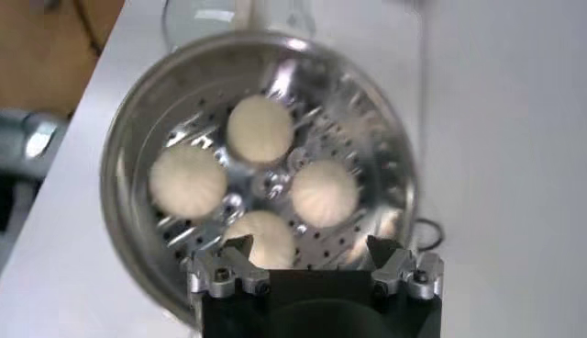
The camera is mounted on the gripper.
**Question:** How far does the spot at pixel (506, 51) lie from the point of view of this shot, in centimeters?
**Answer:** About 67.5 cm from the camera.

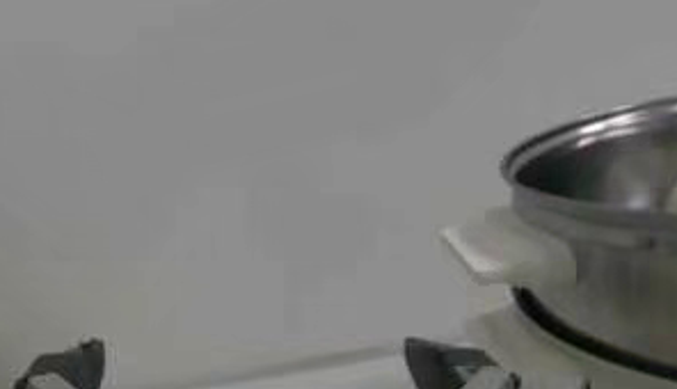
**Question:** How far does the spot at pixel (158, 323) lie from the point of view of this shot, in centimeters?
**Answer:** About 71.8 cm from the camera.

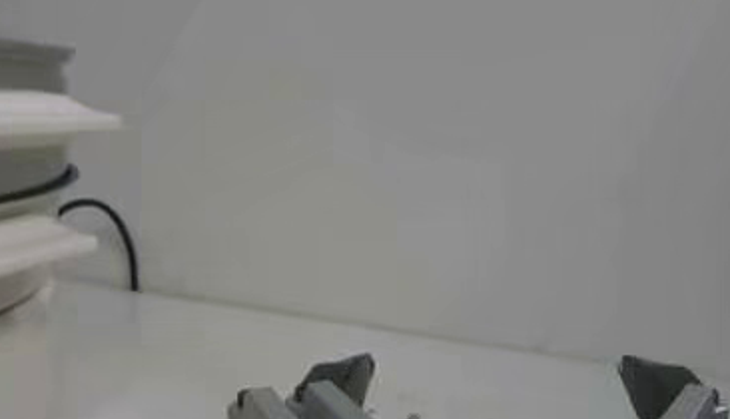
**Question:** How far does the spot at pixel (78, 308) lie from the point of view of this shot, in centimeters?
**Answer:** About 61.9 cm from the camera.

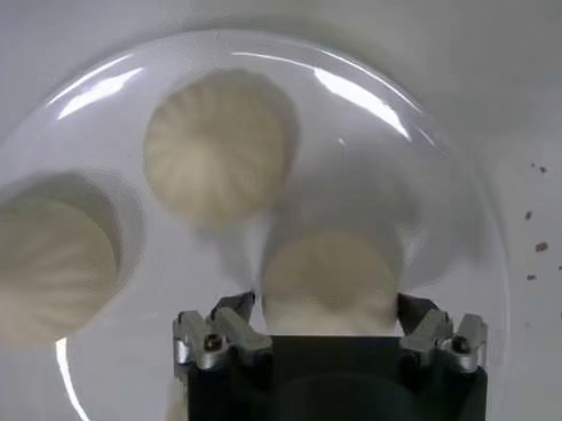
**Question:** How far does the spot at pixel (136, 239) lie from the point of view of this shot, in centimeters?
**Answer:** About 23.8 cm from the camera.

